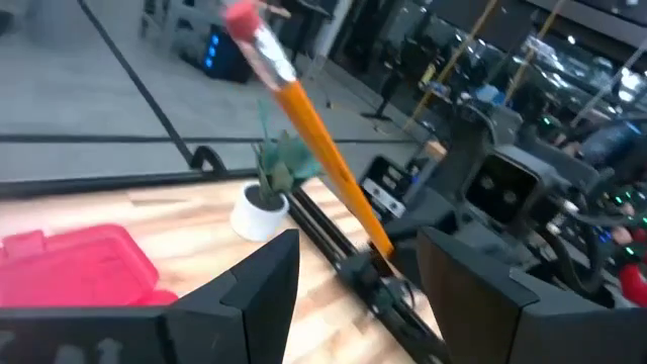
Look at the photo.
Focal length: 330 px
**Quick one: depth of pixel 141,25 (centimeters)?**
358.2cm

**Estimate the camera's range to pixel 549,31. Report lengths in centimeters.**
346.6cm

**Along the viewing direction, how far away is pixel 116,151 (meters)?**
1.898m

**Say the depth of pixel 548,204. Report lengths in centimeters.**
21.8cm

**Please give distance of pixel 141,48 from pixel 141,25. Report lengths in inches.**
25.1in

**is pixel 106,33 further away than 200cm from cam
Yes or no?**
Yes

